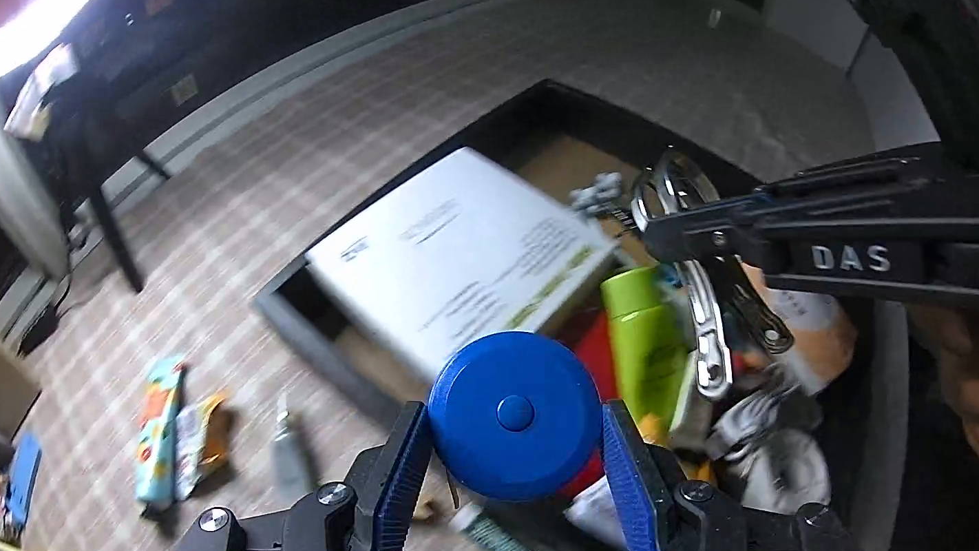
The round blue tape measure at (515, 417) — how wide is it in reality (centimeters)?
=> Roughly 5 centimeters.
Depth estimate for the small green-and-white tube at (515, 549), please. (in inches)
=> Roughly 7 inches.
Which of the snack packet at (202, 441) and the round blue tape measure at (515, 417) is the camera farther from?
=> The snack packet.
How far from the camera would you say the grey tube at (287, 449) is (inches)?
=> Roughly 8 inches.
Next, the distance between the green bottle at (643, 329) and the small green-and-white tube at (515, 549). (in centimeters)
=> Roughly 12 centimeters.
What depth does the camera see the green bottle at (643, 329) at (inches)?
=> Roughly 7 inches.
